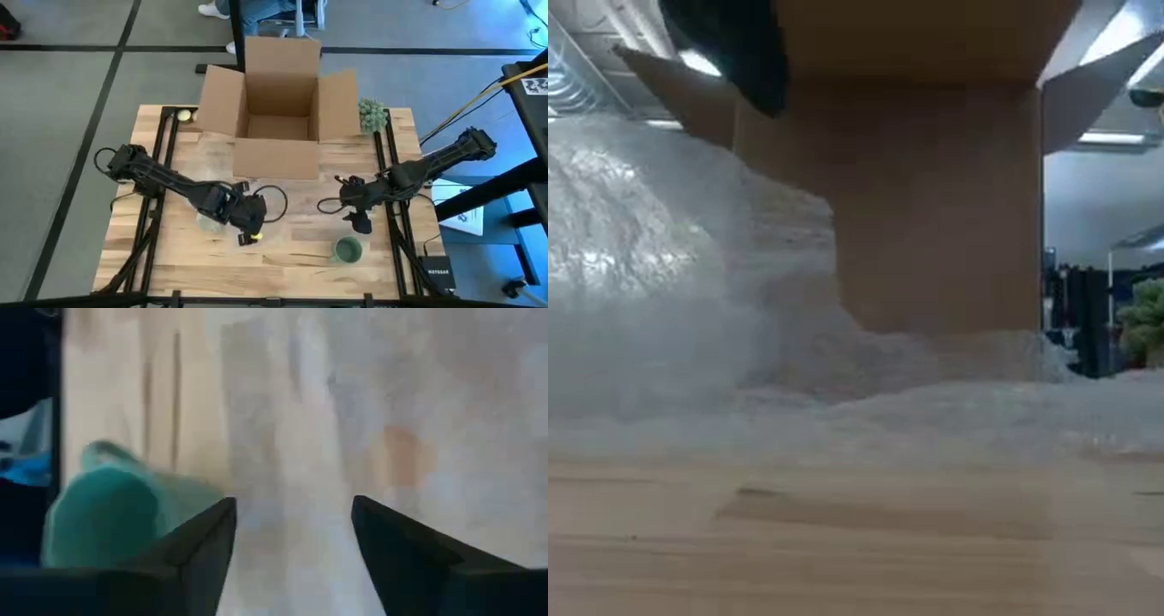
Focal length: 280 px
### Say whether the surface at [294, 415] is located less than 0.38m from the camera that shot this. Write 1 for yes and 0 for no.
1

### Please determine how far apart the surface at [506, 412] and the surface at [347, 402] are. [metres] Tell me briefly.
Estimated: 0.097m.

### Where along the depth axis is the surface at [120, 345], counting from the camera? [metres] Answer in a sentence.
It's about 0.242m away.

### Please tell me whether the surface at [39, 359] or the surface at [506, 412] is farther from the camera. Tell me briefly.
The surface at [39, 359].

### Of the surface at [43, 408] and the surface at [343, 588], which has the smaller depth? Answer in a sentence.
The surface at [343, 588] is nearer.

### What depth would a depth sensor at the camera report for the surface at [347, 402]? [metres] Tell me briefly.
Roughly 0.195m from the viewpoint.

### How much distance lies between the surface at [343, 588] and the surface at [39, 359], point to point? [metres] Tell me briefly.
Somewhere around 0.329m.

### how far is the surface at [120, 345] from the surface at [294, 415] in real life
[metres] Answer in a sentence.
It's about 0.169m.

